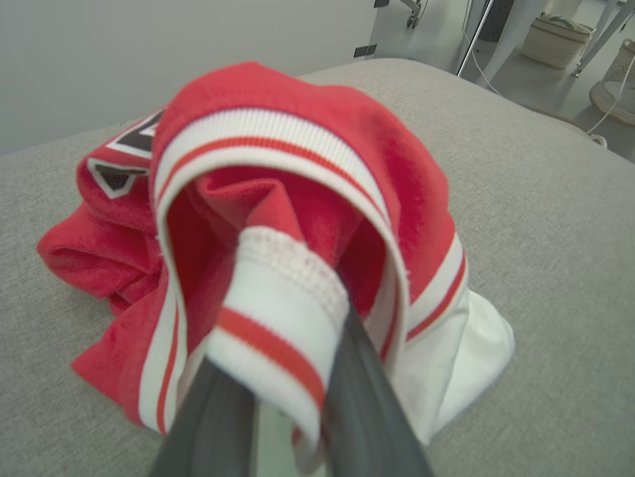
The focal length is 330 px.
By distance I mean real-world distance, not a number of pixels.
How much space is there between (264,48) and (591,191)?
0.491 meters

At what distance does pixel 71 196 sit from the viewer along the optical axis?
19.6 centimetres

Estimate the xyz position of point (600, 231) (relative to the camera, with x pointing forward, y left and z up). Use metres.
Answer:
(0.309, -0.250, 0.006)

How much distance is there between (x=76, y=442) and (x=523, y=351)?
231 mm

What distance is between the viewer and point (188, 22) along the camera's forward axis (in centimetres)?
42.5

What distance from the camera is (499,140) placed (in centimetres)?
38.6

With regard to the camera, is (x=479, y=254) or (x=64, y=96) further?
(x=64, y=96)

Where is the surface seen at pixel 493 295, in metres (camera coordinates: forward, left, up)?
(0.224, -0.113, -0.037)

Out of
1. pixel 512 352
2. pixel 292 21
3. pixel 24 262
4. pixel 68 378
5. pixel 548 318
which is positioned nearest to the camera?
pixel 68 378

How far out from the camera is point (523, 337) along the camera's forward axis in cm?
20.9

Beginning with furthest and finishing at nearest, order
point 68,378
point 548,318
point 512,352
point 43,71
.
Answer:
point 43,71, point 548,318, point 512,352, point 68,378

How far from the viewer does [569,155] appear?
39.4 cm

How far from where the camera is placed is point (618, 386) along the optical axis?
0.206m

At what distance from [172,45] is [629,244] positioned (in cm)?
57.6

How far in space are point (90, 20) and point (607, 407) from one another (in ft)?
1.952

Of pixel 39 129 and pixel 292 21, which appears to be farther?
pixel 292 21

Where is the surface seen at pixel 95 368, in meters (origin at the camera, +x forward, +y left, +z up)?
(0.123, 0.091, -0.054)

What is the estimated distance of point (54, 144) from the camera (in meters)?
0.236

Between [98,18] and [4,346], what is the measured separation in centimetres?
41.8

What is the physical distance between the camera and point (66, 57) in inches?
14.18

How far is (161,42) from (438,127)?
38.8 cm

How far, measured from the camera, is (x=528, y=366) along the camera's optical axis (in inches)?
7.75

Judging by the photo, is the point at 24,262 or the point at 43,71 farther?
the point at 43,71
